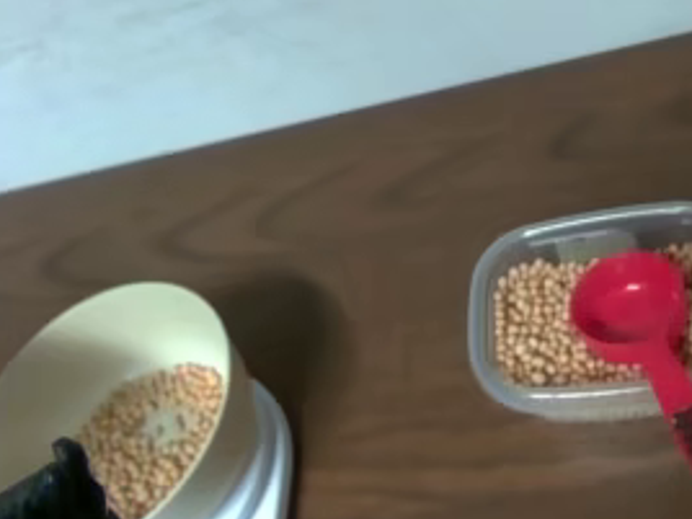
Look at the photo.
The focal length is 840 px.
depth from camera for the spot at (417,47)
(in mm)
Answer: 663 millimeters
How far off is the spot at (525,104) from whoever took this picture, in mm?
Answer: 651 millimeters
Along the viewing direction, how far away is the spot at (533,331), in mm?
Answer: 476 millimeters
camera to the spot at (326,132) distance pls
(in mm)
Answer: 723 millimeters
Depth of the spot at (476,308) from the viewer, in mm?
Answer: 474 millimeters
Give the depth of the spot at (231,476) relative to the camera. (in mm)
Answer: 497 millimeters
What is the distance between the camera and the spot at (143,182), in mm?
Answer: 779 millimeters
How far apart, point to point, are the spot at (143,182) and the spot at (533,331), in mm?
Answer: 429 millimeters
